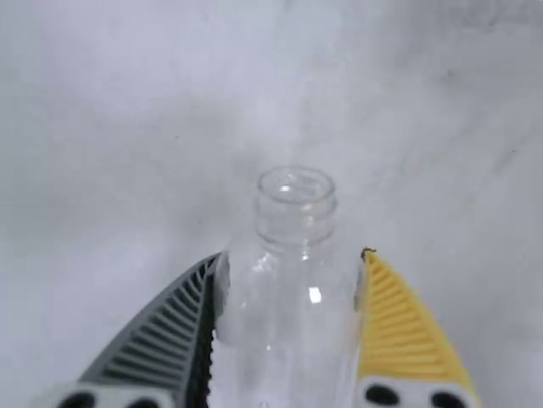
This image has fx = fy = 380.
depth from camera for the surface at (40, 172)

14 centimeters.

camera to the surface at (235, 207) distance pls

15 centimeters.

What distance is the surface at (232, 141) from the camera at?

14 centimeters.

How far is the surface at (232, 141) away from the surface at (280, 36)?

4 centimeters.

From this vantage point, how far off is the surface at (280, 36)?

13 centimeters.

